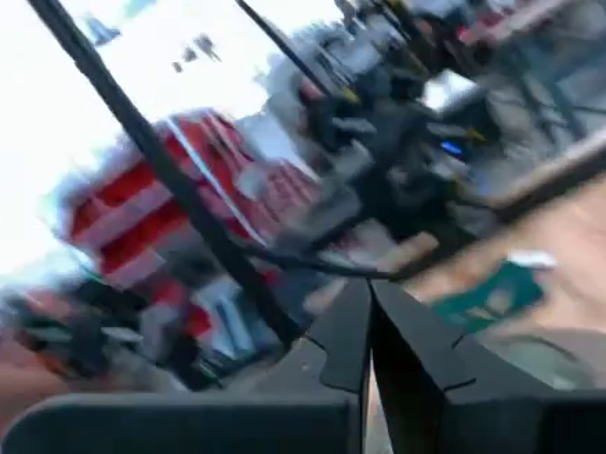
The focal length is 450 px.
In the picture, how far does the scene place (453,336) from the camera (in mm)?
73

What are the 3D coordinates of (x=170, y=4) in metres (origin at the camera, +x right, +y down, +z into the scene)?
(-0.895, -1.511, 3.071)

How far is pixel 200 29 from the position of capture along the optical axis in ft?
10.18

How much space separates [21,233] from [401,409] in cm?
348.6

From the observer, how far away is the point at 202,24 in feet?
10.16

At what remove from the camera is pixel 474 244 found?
0.74 meters

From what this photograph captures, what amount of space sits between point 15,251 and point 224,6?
2151 mm

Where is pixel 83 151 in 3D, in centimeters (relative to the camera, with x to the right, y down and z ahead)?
(-142.2, -49.5, 298.6)

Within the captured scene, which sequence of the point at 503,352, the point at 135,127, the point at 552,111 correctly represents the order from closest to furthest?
1. the point at 503,352
2. the point at 135,127
3. the point at 552,111

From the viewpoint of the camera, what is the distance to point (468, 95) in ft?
3.68

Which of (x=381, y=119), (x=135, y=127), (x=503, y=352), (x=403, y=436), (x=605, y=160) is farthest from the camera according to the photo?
(x=135, y=127)

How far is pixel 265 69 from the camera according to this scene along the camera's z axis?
3.16 metres

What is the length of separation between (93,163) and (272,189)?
4.107ft

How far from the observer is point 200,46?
3146 mm

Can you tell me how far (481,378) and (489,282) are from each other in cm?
60.9

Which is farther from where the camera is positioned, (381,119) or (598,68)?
(598,68)

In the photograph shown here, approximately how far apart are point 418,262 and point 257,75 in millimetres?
2676

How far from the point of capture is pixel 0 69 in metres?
2.89

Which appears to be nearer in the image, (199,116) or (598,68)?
(598,68)

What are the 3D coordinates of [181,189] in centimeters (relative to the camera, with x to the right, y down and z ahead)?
(-21.7, -6.7, 81.9)

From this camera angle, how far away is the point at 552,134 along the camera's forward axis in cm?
224.5

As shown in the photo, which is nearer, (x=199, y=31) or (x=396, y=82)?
(x=396, y=82)

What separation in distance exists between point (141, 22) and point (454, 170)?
302.9cm
